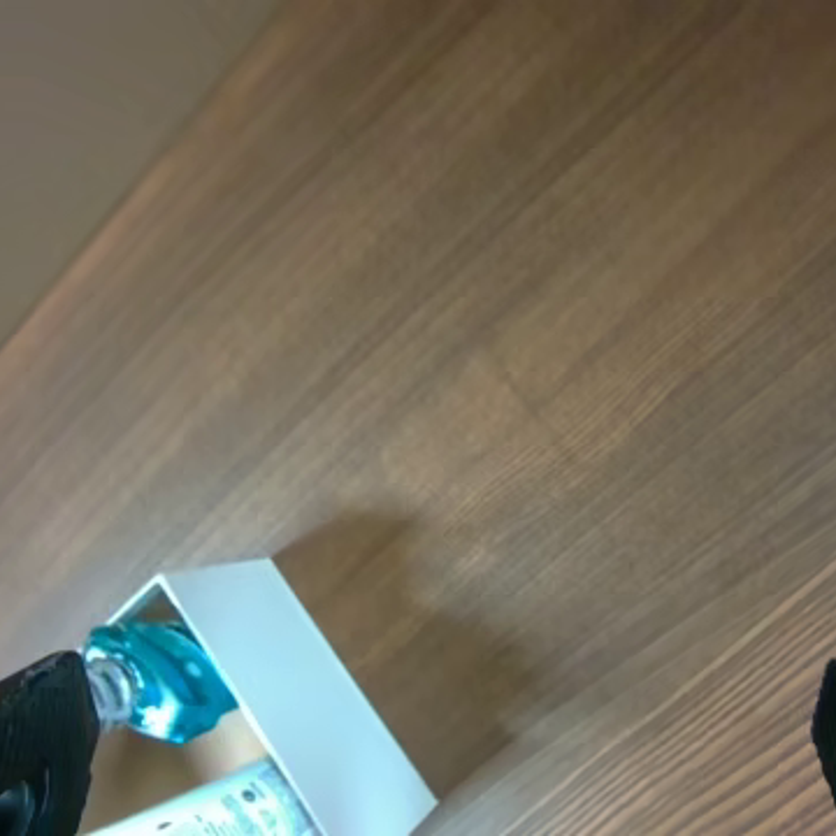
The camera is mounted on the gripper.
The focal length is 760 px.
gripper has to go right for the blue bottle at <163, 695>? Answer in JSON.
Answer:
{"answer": false}
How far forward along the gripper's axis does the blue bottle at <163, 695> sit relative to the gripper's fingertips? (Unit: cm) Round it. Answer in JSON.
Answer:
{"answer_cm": 20}
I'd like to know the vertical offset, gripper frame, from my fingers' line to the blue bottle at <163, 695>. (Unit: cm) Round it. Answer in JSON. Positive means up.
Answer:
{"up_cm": -20}
